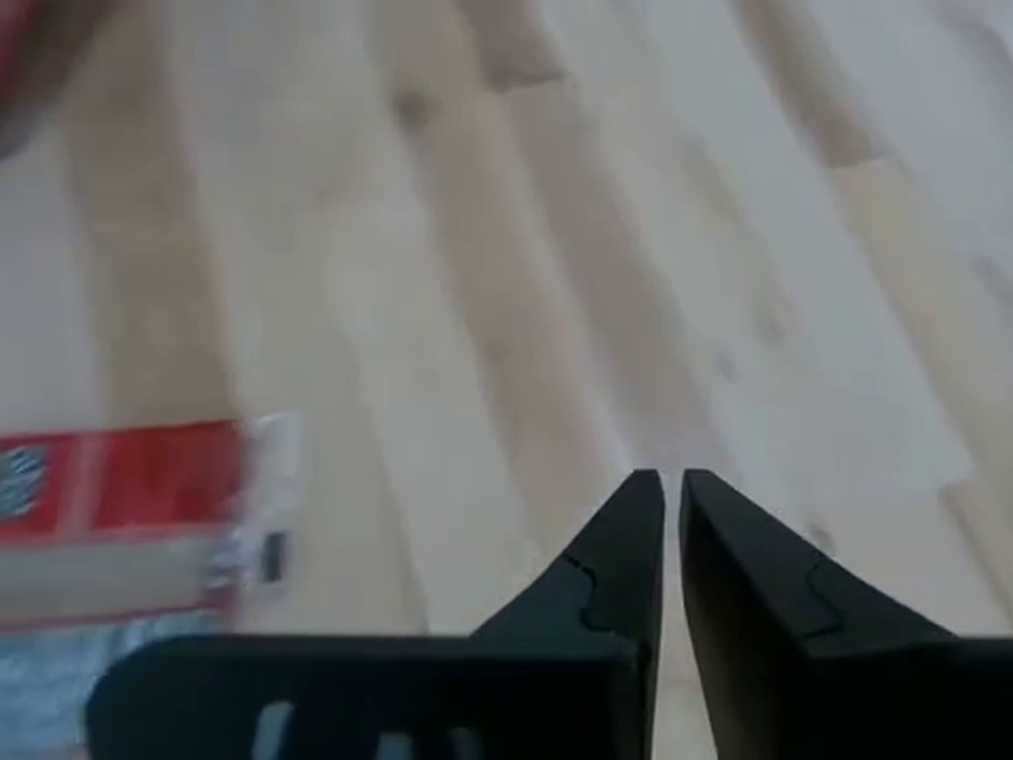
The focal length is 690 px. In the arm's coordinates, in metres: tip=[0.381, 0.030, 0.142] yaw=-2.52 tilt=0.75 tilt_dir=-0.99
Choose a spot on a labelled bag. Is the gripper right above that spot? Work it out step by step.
Labelled bag: pixel (106, 537)
Going straight down, the gripper lands at: (614, 593)
Offset right in the image ≈ -0.170 m
Offset up in the image ≈ 0.015 m
Image right, in the arm's axes = (cos(yaw), sin(yaw)) = (cos(-2.52), sin(-2.52)) = (-0.813, -0.582)
Image up, in the arm's axes = (-sin(yaw), cos(yaw)) = (0.582, -0.813)
Move = offset right × image right + offset up × image up = -0.170 × (-0.813, -0.582) + 0.015 × (0.582, -0.813) = (0.147, 0.087) m
Target = tip + move = (0.381, 0.030) + (0.147, 0.087) = (0.528, 0.117) m
Length of the move = √(0.147² + 0.087²) = 0.171 m
Lined up (within 0.02 m)? 0.171 ≥ 0.02, so no
